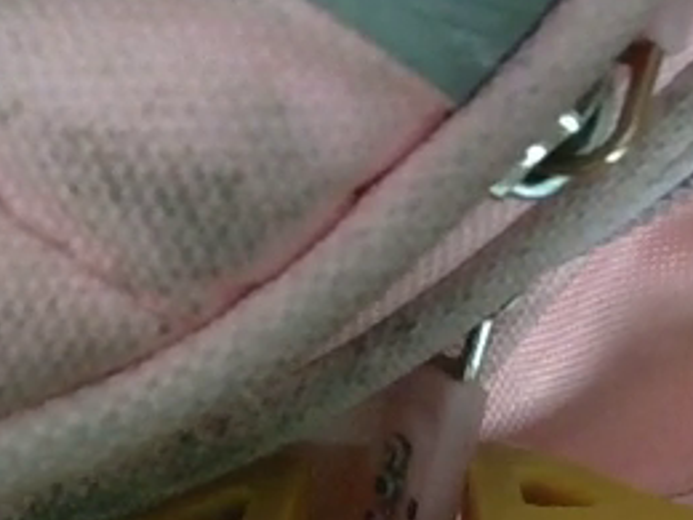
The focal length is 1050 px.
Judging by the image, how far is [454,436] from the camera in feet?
0.28

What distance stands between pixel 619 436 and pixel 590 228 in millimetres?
39

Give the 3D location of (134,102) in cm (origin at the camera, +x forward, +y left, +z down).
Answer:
(6.0, 1.2, -0.9)

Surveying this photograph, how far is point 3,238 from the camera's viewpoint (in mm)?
62

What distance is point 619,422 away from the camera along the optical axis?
0.11 metres

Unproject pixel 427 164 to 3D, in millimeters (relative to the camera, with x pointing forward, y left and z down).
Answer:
(64, -5, -6)

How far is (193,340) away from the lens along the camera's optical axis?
0.219ft

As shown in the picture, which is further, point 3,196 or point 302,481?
point 302,481

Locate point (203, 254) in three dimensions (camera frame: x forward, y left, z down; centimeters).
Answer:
(6.4, 0.9, 0.0)

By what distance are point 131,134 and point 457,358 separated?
0.04 meters

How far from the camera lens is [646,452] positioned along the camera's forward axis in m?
0.11

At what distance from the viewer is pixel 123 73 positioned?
59 millimetres

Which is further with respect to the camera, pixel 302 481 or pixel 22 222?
pixel 302 481

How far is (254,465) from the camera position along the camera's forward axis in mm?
90

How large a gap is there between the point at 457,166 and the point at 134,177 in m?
0.02

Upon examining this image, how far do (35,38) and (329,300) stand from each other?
0.077ft

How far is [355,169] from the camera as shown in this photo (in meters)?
0.06

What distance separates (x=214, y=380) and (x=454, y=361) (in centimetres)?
2.4

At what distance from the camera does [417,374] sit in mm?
86
